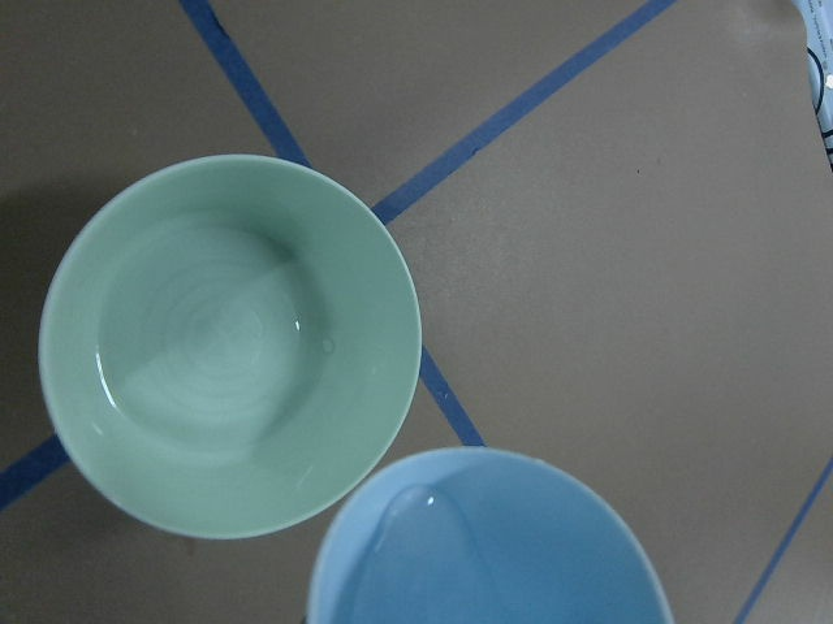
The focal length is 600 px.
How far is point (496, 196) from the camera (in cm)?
29.8
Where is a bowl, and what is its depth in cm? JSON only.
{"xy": [232, 346], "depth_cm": 22.6}
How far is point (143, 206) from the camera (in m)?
0.181
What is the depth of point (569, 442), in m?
0.330
